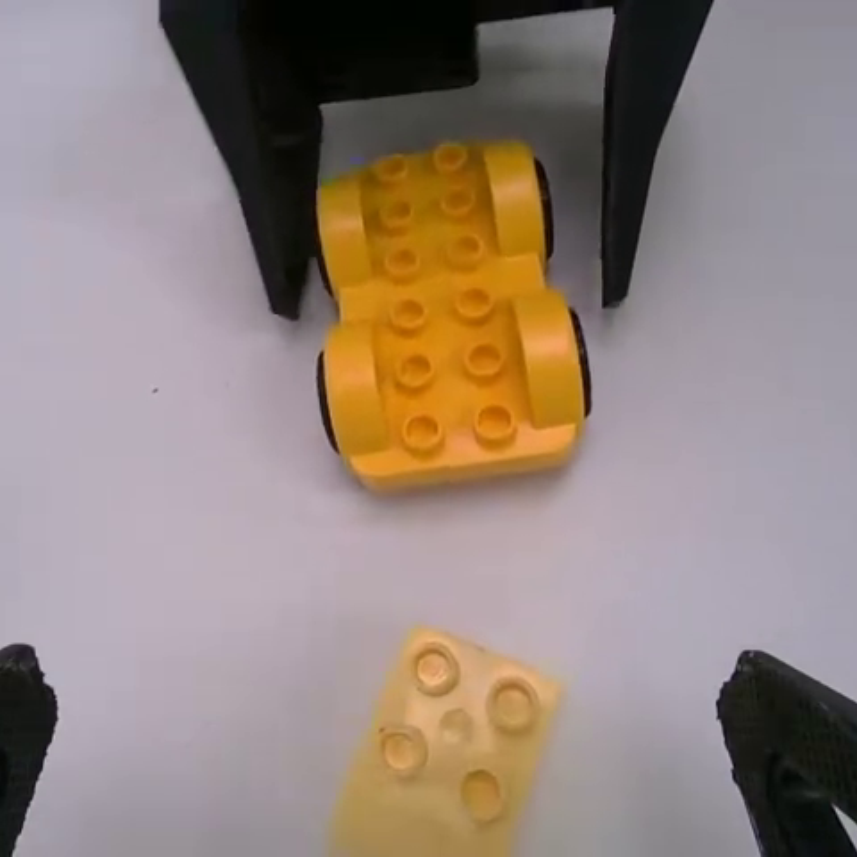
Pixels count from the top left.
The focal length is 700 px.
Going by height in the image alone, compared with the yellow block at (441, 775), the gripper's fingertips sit higher.
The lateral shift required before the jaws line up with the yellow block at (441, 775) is 1.1 centimeters to the right.
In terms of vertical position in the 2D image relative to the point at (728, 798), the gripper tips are further up.
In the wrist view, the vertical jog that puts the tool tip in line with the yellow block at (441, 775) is 4.0 centimeters down.
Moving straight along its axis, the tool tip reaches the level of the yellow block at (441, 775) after 1.7 centimeters.
